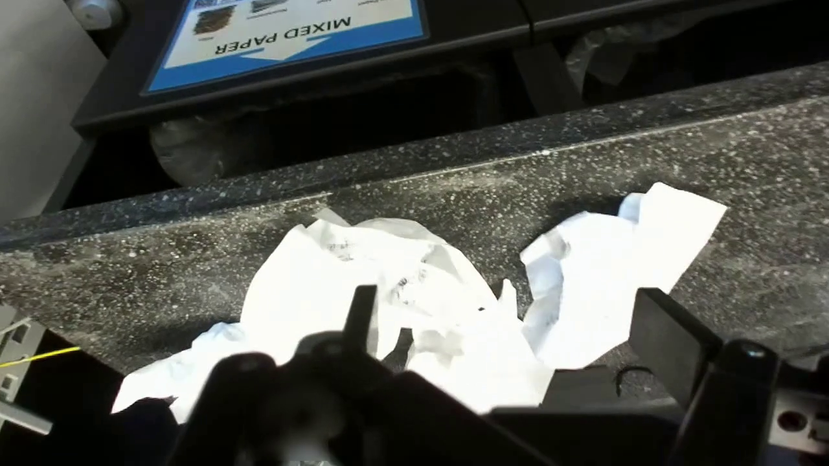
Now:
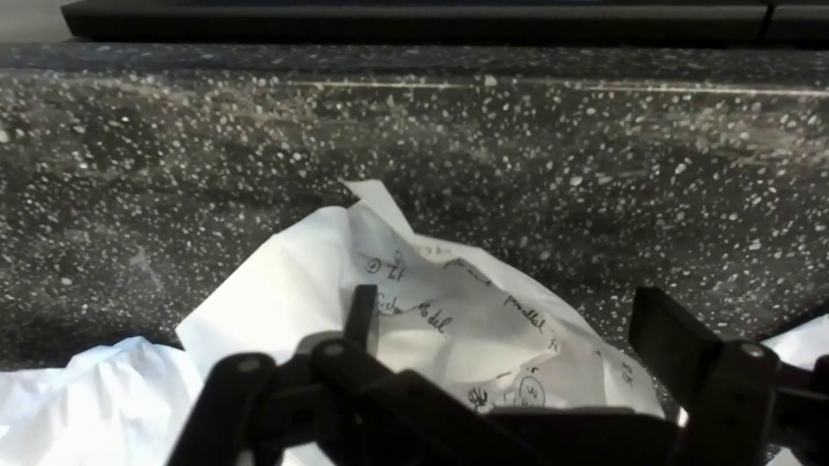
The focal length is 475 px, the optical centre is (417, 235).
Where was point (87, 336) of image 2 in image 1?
[191, 328]
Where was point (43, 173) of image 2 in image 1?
[156, 264]
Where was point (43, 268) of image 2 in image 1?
[161, 303]
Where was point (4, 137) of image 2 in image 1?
[133, 254]
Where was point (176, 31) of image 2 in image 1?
[155, 119]
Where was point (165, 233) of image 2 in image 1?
[224, 274]
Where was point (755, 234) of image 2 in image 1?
[497, 212]
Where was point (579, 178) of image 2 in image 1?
[412, 210]
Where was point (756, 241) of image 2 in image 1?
[499, 214]
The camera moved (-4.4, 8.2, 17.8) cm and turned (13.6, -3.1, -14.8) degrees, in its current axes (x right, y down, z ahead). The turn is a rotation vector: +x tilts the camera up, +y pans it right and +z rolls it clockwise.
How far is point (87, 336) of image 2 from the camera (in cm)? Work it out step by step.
Match in image 1: (191, 328)
Lens distortion: small
Without the rotation = (191, 328) rotated by (-13.6, 3.1, 14.8) degrees = (177, 385)
Parallax in x = 177 - 87 = 90 px
Pixels from centre = 177 - 417 = -240 px
Depth = (focal length × move right - pixels from centre × move ahead) / parallax = (475 × (-4.4) - (-240) × 17.8) / 90 = (-2090 - (-4272)) / 90 = 2182 / 90 = 24.2 cm
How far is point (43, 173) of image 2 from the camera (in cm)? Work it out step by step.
Match in image 1: (156, 264)
Lens distortion: small
Without the rotation = (156, 264) rotated by (-13.6, 3.1, 14.8) degrees = (169, 311)
Parallax in y = 311 - 173 = 138 px
Pixels from centre = 311 - 235 = 76 px
Depth = (focal length × move down - pixels from centre × move ahead) / parallax = (475 × 8.2 - 76 × 17.8) / 138 = (3895 - 1352.8) / 138 = 2542.2 / 138 = 18.4 cm
